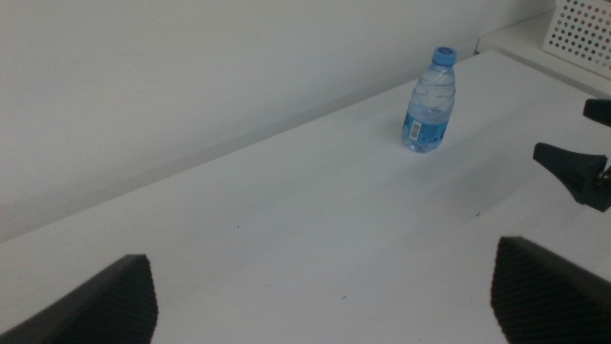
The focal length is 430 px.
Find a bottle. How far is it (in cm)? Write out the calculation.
Location: (431, 101)
Edges: (417, 151), (448, 46)
Span in the image = √((448 − 417)² + (151 − 46)²) = 109 px
Real span ≈ 16.3 cm
Depth = focal length × real span / span in the image = 430 × 16.3 / 109 = 64.3 cm
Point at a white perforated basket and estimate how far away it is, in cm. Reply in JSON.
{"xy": [578, 38], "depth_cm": 90.6}
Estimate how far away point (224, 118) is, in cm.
69.5
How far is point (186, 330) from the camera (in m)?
0.47
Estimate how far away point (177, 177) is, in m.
0.64
